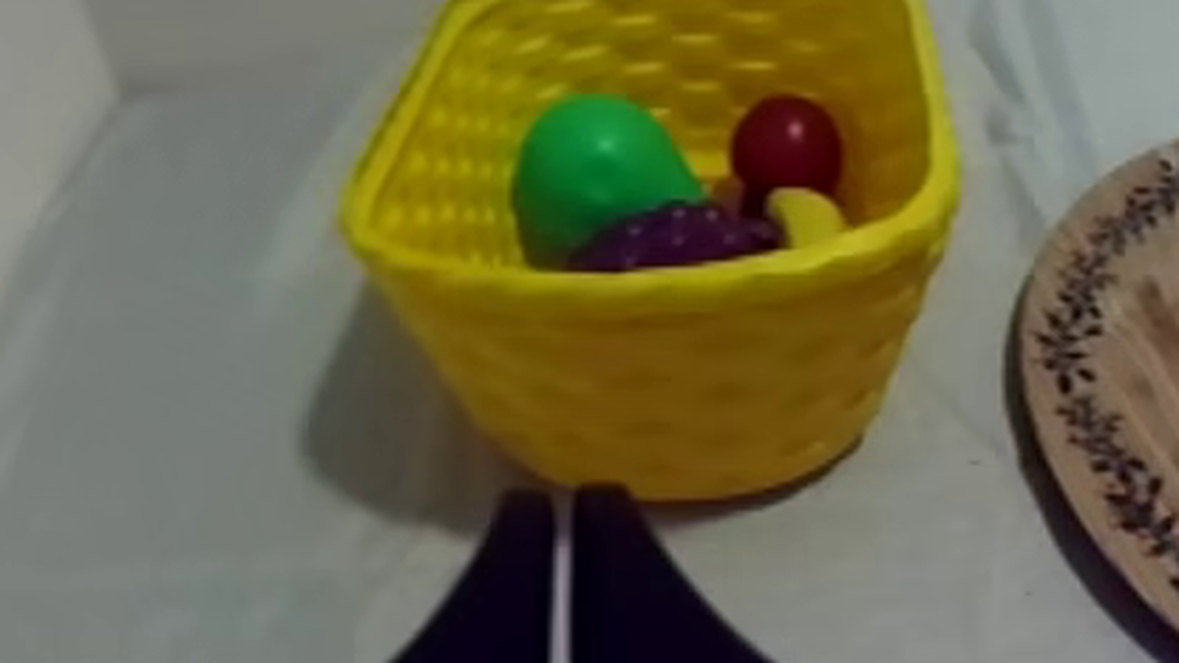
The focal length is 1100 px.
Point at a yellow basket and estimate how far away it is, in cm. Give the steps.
Position in the image: (690, 381)
Opposite edges: (341, 215), (953, 215)
Span in pixels = 953 - 341 = 612 px
Physical span ≈ 18.4 cm
Depth = focal length * physical span / span in pixels = 1100 * 18.4 / 612 = 33.1 cm
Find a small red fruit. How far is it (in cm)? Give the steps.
Position in the image: (789, 143)
Opposite edges: (732, 165), (839, 138)
Span in pixels = sqrt((839 - 732)^2 + (165 - 138)^2) = 110 px
Physical span ≈ 4.7 cm
Depth = focal length * physical span / span in pixels = 1100 * 4.7 / 110 = 47.0 cm
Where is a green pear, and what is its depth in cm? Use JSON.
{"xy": [596, 171], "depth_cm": 39.5}
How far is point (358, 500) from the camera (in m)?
0.39
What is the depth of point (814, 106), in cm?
45.3
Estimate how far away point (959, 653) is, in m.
0.29
